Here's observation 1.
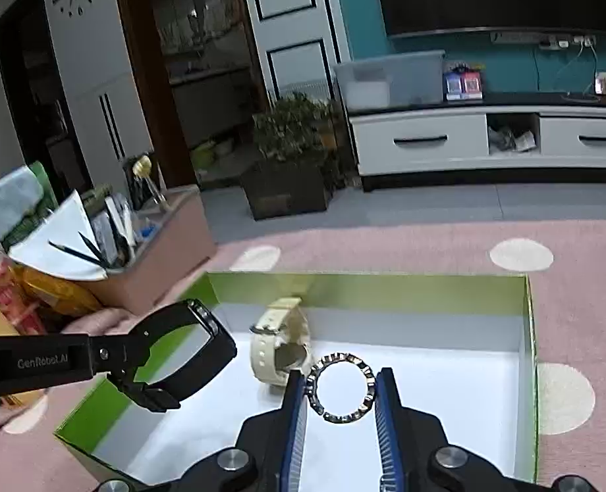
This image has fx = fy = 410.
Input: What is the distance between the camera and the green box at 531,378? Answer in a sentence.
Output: The depth of the green box at 531,378 is 0.6 feet.
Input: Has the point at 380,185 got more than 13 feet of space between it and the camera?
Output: No
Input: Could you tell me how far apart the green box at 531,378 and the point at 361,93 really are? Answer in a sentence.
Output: The distance from the green box at 531,378 to the point at 361,93 is 5.6 feet.
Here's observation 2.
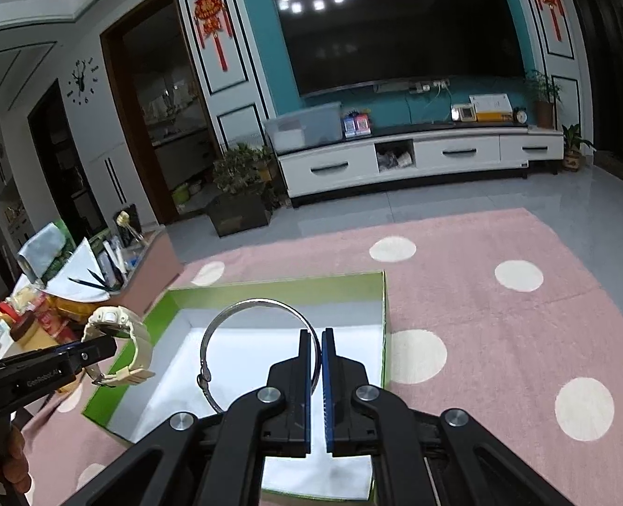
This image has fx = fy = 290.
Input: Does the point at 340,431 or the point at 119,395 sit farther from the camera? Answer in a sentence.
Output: Of the two, the point at 340,431 and the point at 119,395, the farther is the point at 119,395.
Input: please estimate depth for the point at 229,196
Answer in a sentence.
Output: The distance from the camera to the point at 229,196 comes out to 6.0 feet.
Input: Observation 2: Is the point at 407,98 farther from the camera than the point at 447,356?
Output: Yes
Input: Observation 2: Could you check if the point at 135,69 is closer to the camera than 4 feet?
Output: No
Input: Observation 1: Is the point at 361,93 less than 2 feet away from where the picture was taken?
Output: No
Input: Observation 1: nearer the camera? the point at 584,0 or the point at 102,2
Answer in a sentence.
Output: Comparing the point at 584,0 and the point at 102,2, the smaller distance from the camera belongs to the point at 584,0.
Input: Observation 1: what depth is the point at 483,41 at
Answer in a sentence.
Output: From the look of it, the point at 483,41 is 5.4 feet from the camera.
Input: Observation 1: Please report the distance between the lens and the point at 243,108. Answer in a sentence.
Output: The z-distance from the camera to the point at 243,108 is 12.5 feet.
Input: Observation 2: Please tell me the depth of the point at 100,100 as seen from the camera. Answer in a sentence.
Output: The point at 100,100 has a depth from the camera of 6.1 feet.
